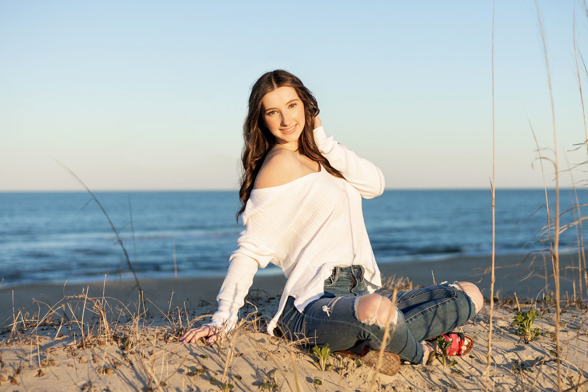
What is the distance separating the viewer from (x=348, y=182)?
111 inches

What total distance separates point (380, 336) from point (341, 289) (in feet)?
1.43

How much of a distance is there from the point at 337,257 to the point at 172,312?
5.11 ft

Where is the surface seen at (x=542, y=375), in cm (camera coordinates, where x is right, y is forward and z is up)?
(139, 215, -100)

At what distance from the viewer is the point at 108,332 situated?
2.27 m

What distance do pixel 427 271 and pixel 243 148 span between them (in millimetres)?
6759

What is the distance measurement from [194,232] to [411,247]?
39.6 feet

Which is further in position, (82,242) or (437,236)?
(437,236)

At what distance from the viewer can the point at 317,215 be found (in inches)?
96.1

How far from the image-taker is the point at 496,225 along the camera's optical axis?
22109mm

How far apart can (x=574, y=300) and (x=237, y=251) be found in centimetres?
329

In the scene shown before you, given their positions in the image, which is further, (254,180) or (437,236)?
(437,236)

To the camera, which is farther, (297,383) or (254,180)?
(254,180)

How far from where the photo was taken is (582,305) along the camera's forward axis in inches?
142

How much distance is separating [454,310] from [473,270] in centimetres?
573

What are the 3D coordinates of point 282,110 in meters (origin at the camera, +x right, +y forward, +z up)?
(-0.08, 2.70, 0.60)

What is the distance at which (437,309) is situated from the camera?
229 cm

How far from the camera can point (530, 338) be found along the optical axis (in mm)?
2611

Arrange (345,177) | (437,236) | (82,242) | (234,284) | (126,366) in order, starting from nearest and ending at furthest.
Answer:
(126,366) → (234,284) → (345,177) → (82,242) → (437,236)

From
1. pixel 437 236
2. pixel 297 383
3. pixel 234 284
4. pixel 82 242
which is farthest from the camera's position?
pixel 437 236

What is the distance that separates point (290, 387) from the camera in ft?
5.76

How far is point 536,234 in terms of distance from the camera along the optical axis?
196cm

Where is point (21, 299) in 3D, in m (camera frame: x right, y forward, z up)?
(-4.14, 5.85, -1.57)
